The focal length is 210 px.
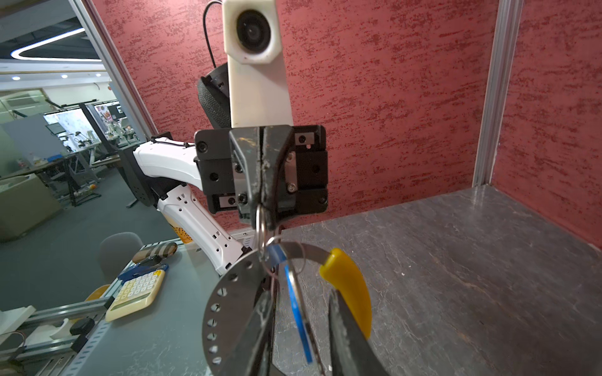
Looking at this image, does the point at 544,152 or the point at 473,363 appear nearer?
the point at 473,363

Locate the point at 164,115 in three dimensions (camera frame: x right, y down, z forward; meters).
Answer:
(-0.401, -0.190, 0.636)

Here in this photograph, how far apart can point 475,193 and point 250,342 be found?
2.773 feet

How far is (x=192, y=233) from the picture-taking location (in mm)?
437

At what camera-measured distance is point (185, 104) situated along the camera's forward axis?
0.625 metres

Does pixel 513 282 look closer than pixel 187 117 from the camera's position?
Yes

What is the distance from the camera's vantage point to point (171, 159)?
0.347 meters

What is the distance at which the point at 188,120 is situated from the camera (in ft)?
2.113

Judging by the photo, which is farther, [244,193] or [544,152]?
[544,152]

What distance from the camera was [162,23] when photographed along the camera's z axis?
1.772ft

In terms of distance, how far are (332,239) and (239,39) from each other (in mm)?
597

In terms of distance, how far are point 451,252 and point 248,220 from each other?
57.5 cm

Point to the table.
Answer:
(456, 276)

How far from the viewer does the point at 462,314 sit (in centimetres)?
40.4

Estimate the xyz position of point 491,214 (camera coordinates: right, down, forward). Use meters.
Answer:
(0.542, 0.084, 0.589)

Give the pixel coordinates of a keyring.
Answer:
(348,293)

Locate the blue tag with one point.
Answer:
(298,312)

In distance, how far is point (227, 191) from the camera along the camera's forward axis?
0.557 feet

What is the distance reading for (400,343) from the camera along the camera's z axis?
389 millimetres

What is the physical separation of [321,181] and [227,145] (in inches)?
3.11
